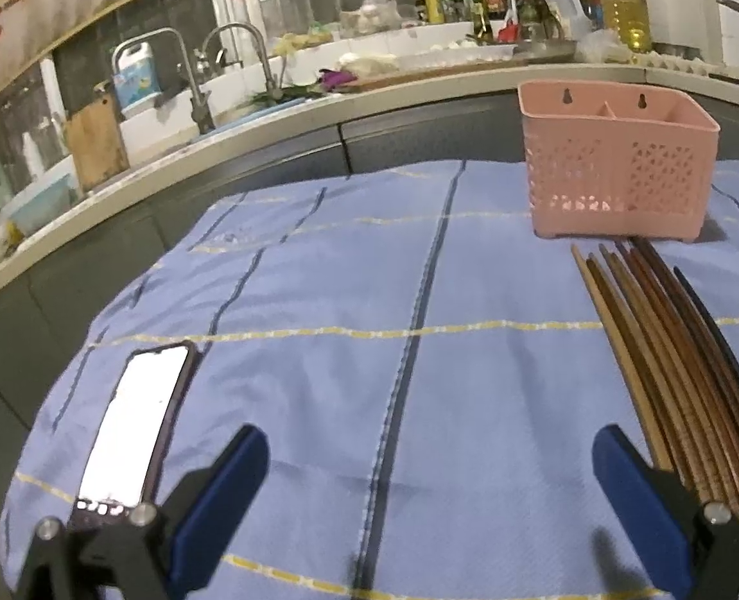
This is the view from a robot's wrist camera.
(1) checking depth order, the phone seen at (135, 419) or the point at (576, 432) nearer the camera? Use a full sentence.
Solution: For the phone seen at (135, 419) versus the point at (576, 432), closer to the camera is the point at (576, 432).
(2) how about the pink perforated utensil basket seen at (616, 169), is it farther than 9.7 cm from the camera
(yes/no)
Solution: Yes.
(3) the point at (372, 155) further from lens than the point at (501, 567)
(yes/no)
Solution: Yes.
(4) I want to know how far the point at (492, 574) is from the camera. Use a full sentence.
Solution: The depth of the point at (492, 574) is 12.4 cm.
(5) How far back from the lens is the point at (618, 101)? Use a full sentence.
Solution: From where the picture was taken, the point at (618, 101) is about 27.7 cm away.
